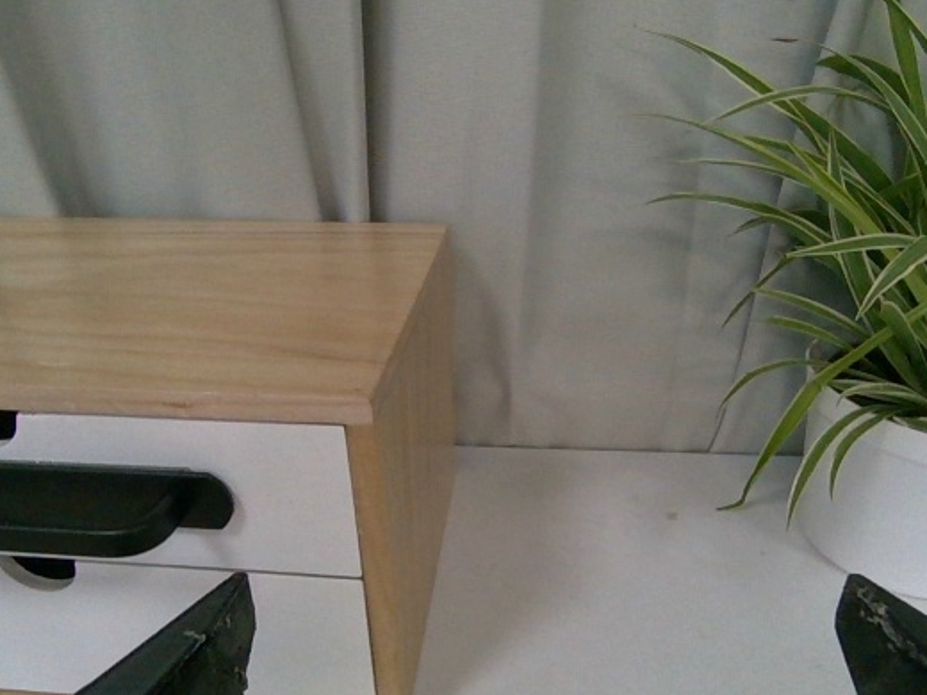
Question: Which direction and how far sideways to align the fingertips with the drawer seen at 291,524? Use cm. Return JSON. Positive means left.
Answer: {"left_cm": 8.7}

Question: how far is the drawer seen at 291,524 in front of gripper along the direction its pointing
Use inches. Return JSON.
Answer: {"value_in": 6.6}

